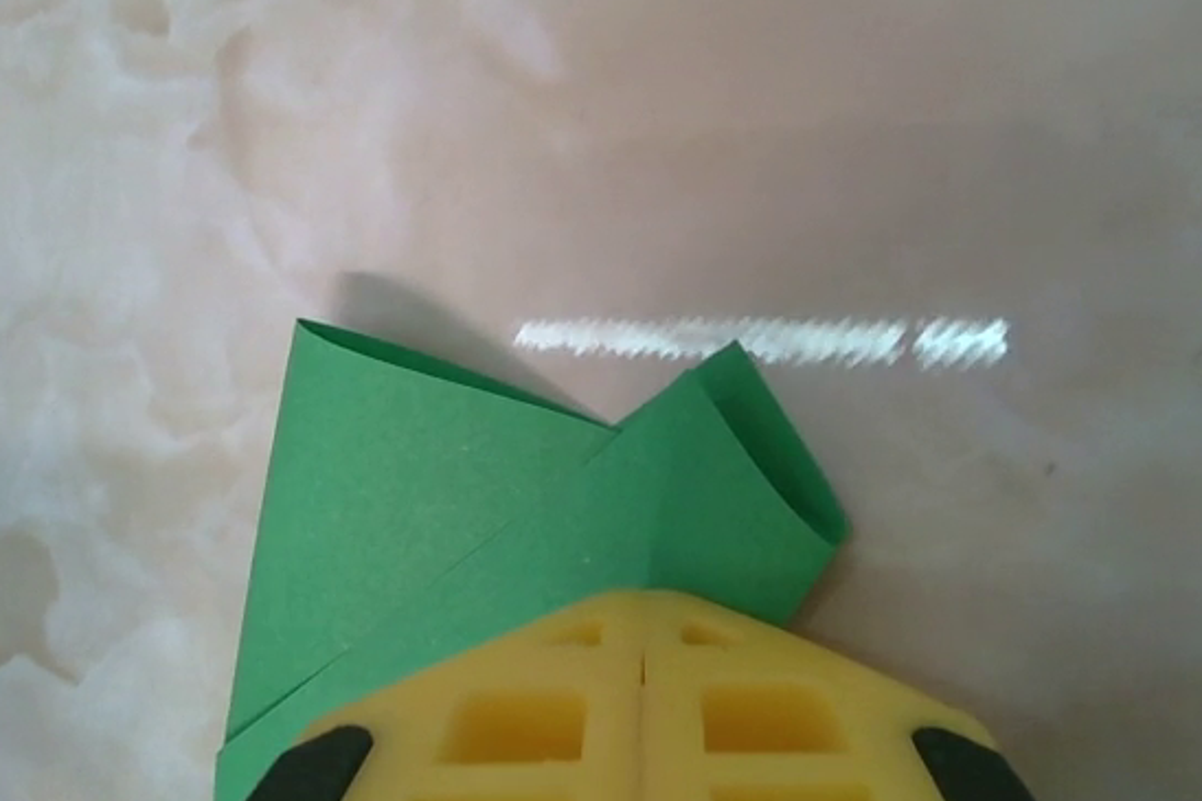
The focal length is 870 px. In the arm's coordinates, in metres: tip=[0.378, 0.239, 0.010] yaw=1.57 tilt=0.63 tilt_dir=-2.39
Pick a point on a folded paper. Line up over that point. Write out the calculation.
Folded paper: at (468, 497)
Going straight down, the gripper lands at: (655, 628)
Offset right in the image ~ -0.024 m
Offset up in the image ~ 0.013 m
Image right, in the arm's axes = (cos(yaw), sin(yaw)) = (cos(1.57), sin(1.57)) = (0.001, 1.000)
Image up, in the arm's axes = (-sin(yaw), cos(yaw)) = (-1.000, 0.001)
Move = offset right * image right + offset up * image up = -0.024 * (0.001, 1.000) + 0.013 * (-1.000, 0.001) = (-0.013, -0.024) m
Target = tip + move = (0.378, 0.239) + (-0.013, -0.024) = (0.365, 0.215) m
Length of the move = sqrt((-0.013)**2 + (-0.024)**2) = 0.027 m
Already lined up (within 0.02 m)? 0.027 >= 0.02, so no
